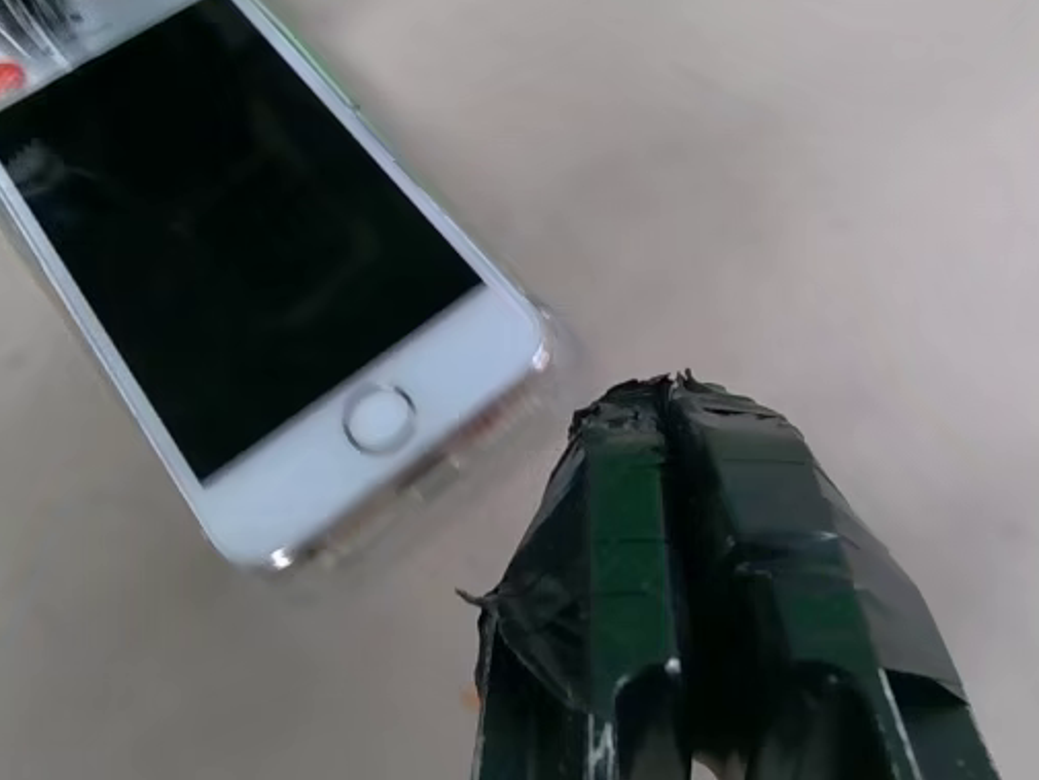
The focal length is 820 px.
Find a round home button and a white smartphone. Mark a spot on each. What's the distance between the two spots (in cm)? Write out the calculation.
Round home button: pixel (377, 418), depth ≈ 11.9 cm
White smartphone: pixel (350, 381), depth ≈ 12.2 cm
Gap in the image plane ≈ 0.7 cm
Depth gap = 12.2 - 11.9 = 0.3 cm
Total distance = sqrt(gap in the image plane^2 + depth gap^2) = sqrt(0.7^2 + 0.3^2) = 0.8 cm
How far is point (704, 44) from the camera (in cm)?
15.9
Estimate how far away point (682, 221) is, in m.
0.141
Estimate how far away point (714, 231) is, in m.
0.140
